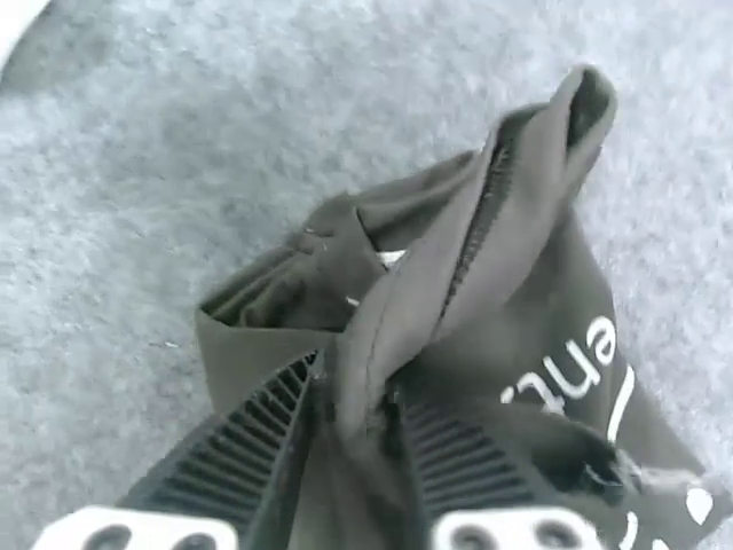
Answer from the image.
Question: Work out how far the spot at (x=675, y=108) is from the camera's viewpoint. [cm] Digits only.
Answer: 21.3

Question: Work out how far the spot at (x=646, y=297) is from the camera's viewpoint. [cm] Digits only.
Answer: 20.0

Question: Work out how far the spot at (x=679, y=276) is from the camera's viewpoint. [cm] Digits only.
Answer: 20.4

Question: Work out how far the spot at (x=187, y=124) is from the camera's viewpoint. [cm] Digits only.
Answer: 17.2

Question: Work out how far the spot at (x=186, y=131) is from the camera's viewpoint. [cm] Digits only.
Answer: 17.2

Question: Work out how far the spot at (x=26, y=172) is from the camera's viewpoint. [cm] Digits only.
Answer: 16.2

